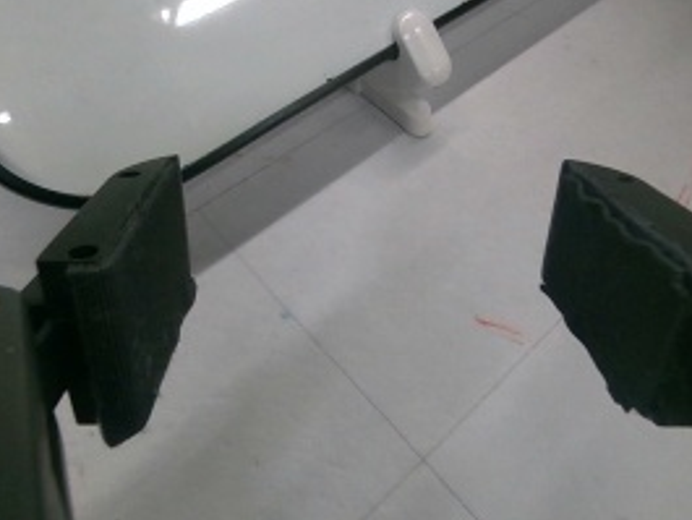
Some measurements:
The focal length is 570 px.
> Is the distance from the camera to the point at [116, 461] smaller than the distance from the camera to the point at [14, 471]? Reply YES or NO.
NO
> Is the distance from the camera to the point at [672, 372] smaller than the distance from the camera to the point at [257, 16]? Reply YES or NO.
YES
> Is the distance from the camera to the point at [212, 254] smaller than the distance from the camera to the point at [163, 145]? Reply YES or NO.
NO
